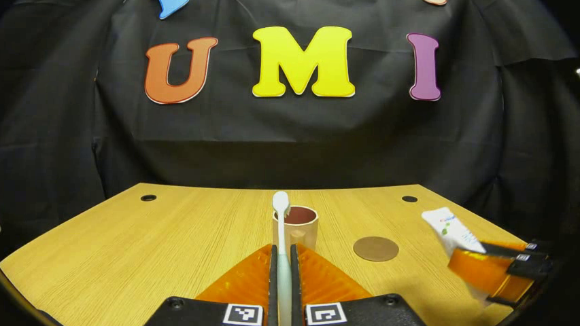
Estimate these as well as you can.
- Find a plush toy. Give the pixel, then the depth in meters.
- Not visible
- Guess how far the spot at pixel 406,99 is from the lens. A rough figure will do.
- ~0.65 m
